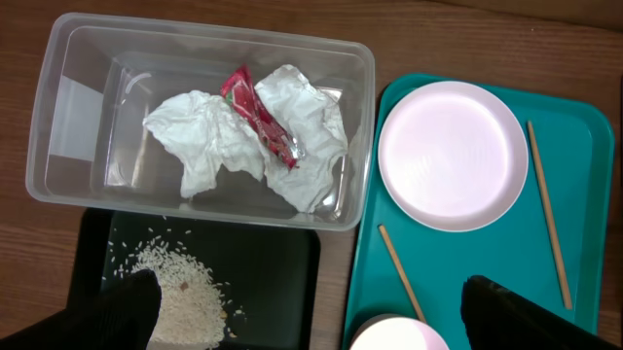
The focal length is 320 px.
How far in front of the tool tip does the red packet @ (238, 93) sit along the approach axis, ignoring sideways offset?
29.7cm
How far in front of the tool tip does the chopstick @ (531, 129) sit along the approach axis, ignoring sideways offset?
32.7cm
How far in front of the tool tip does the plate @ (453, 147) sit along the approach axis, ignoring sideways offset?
31.3cm
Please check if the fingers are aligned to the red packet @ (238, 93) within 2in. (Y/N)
N
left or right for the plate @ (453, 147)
right
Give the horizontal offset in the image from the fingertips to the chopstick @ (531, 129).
right: 28.7cm
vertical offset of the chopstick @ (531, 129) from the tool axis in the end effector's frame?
down: 5.4cm
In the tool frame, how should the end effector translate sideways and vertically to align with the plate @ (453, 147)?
right: 18.2cm / down: 7.4cm
